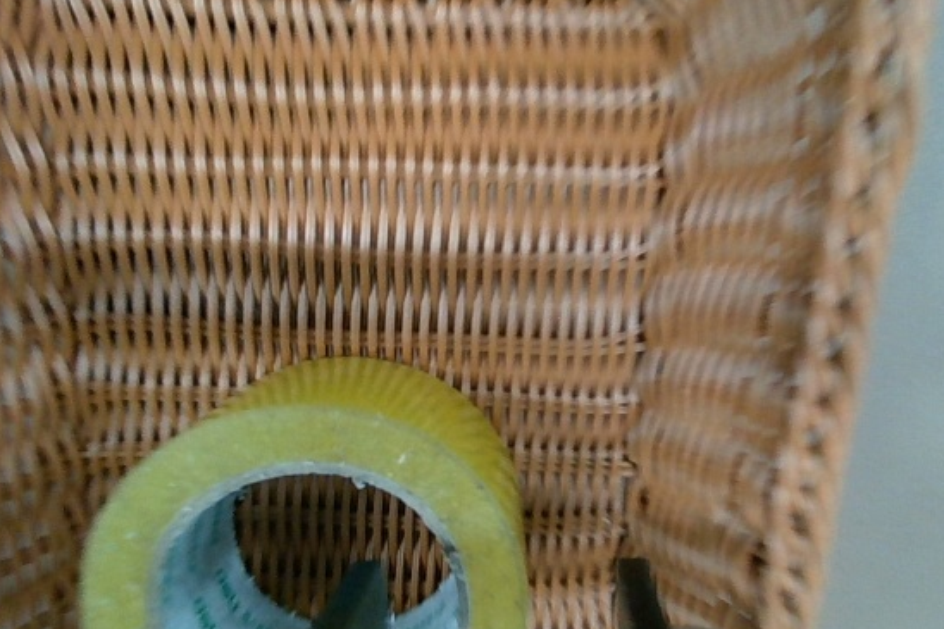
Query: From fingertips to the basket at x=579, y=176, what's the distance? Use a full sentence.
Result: The gap between the jaw tips and the basket at x=579, y=176 is about 111 millimeters.
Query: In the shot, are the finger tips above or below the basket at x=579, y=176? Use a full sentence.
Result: In the shot, the finger tips are below the basket at x=579, y=176.
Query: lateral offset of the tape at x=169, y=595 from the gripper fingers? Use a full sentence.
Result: The off-center distance of the tape at x=169, y=595 from the gripper centerline is 85 millimeters left.
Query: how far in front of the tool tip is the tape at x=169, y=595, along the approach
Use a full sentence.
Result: Ignoring sideways offset, the tape at x=169, y=595 is ahead of the fingertips along the approach axis by 7 millimeters.
